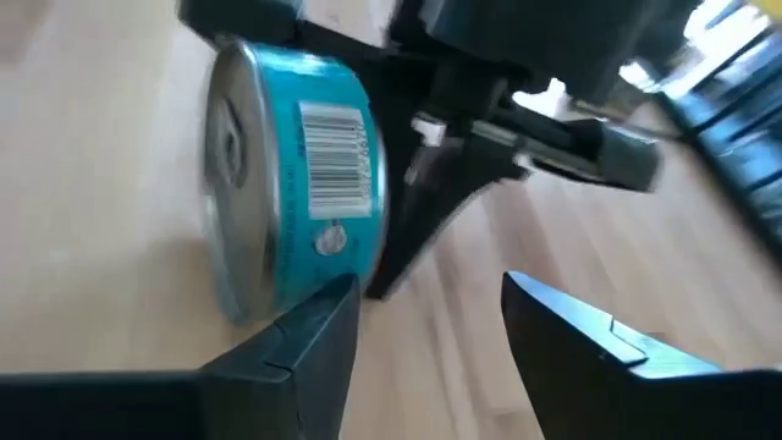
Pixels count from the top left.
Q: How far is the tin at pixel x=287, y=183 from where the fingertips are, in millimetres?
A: The tin at pixel x=287, y=183 is located 48 mm from the end effector's fingertips.
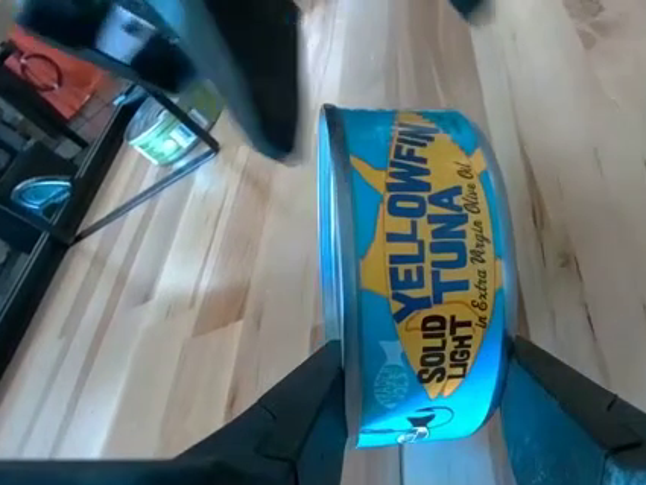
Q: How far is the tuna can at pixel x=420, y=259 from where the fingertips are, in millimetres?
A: The tuna can at pixel x=420, y=259 is located 30 mm from the end effector's fingertips.
